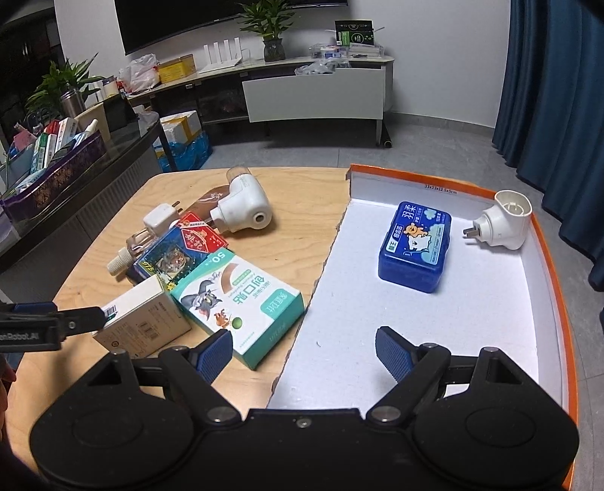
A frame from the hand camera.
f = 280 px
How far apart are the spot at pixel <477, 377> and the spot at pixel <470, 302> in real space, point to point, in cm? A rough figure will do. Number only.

19

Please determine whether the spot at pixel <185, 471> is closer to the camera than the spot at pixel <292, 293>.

Yes.

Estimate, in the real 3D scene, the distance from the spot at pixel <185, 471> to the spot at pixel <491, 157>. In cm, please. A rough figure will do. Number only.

168

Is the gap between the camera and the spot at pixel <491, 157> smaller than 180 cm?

Yes.

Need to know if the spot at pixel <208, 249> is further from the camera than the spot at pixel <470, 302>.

Yes.

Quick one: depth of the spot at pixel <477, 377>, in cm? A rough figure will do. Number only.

7

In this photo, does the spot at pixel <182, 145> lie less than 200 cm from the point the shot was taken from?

Yes.

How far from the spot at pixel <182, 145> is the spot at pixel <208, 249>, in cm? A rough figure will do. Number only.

111

